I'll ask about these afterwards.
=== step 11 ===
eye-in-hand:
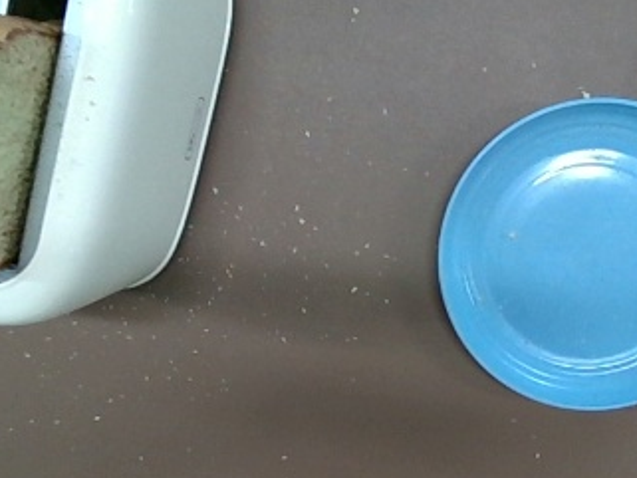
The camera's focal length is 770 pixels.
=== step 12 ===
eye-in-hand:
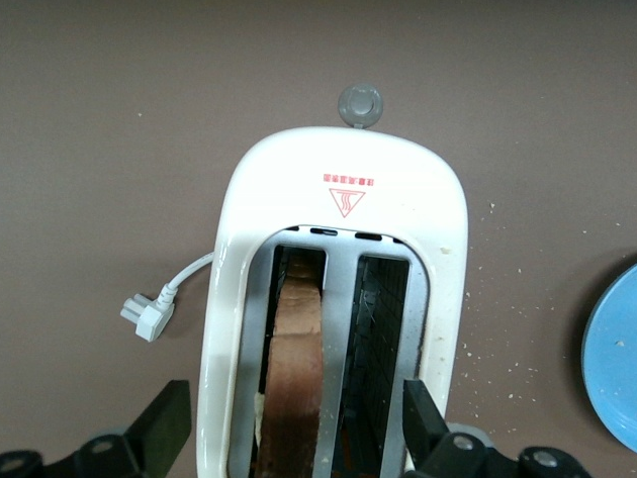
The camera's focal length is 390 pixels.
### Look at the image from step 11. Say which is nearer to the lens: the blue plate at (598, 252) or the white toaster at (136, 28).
white toaster

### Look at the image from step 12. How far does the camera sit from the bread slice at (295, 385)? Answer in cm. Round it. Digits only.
13

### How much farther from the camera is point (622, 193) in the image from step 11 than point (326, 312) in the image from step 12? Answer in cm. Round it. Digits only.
28

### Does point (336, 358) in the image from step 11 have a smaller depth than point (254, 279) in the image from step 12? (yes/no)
no

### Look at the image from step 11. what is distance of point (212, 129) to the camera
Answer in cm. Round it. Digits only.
51

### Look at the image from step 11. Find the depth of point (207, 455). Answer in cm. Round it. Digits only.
54

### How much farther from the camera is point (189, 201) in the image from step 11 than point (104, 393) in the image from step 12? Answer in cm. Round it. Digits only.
14

